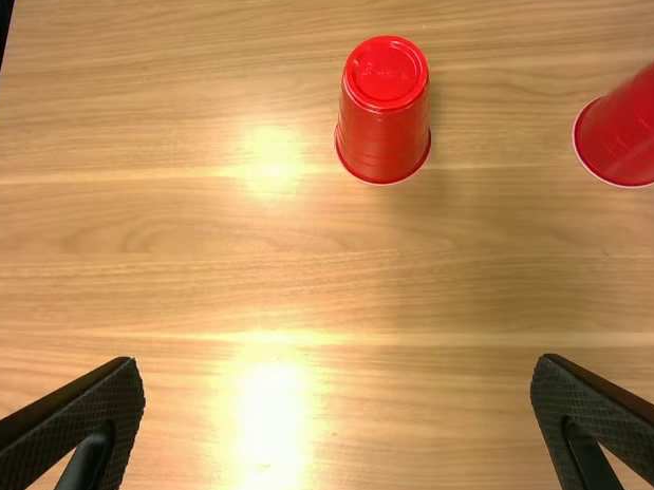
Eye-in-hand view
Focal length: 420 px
**In terms of depth, which comes first from the camera: the surface at column 44, row 11 or the surface at column 613, row 7?**
the surface at column 613, row 7

**In terms of depth, which comes first from the camera: the surface at column 57, row 29 or the surface at column 506, row 109?**
the surface at column 506, row 109

**I'd like the distance from the camera to the surface at column 319, row 158. In centimeters, please. Round it.**
41 centimetres

**What depth does the camera see the surface at column 152, row 33 at in centimeters? Round it.**
46 centimetres

